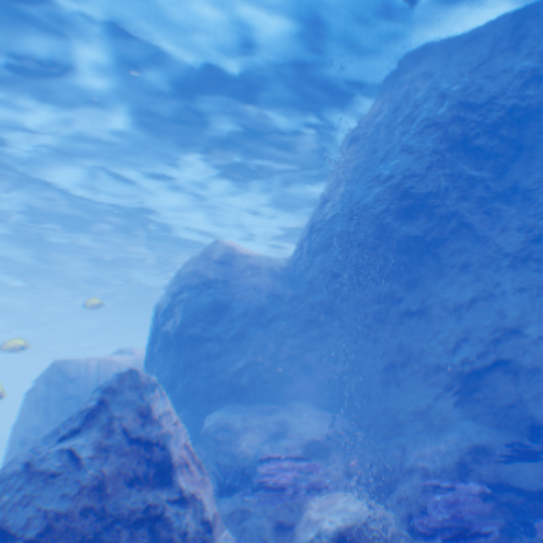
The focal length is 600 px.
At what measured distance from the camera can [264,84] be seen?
15.4 meters

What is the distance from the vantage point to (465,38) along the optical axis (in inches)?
490

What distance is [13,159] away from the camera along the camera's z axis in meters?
20.4

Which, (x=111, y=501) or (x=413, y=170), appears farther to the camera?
(x=413, y=170)

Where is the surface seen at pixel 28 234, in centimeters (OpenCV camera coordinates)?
(-997, -180, 2786)

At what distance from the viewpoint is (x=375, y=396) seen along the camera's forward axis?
12.2 m

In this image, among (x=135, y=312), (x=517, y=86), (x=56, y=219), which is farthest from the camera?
(x=135, y=312)

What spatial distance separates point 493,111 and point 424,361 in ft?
17.4

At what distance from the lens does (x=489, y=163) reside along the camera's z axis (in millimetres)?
11802

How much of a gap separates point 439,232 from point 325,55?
532cm

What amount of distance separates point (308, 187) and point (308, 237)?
9115mm

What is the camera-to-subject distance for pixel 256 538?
9767 mm

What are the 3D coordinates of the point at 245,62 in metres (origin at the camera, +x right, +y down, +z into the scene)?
(-0.57, -5.14, 14.47)

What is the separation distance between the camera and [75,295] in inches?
1560

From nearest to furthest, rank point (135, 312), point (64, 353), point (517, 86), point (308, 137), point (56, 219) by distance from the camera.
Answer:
1. point (517, 86)
2. point (308, 137)
3. point (56, 219)
4. point (135, 312)
5. point (64, 353)

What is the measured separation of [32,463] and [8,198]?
17738 mm

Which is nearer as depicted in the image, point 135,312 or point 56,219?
point 56,219

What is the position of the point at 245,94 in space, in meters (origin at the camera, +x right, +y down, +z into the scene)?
(-0.61, -4.77, 15.91)

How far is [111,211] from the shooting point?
984 inches

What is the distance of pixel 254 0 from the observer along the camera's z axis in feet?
40.2

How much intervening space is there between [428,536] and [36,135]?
15426mm

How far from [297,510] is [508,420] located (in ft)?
13.2
